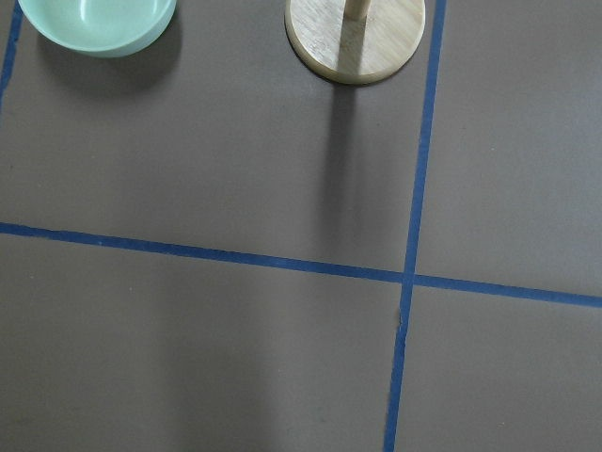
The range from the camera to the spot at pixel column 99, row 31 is 15.9 inches.
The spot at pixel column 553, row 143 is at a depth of 16.4 inches.
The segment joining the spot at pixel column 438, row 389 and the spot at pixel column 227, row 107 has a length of 12.9 inches.
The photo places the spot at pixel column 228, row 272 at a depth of 15.9 inches.
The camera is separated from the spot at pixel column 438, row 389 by 15.9 inches.
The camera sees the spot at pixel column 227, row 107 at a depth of 16.2 inches.
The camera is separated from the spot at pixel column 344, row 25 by 16.1 inches.
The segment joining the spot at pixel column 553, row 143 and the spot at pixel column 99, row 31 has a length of 17.4 inches.
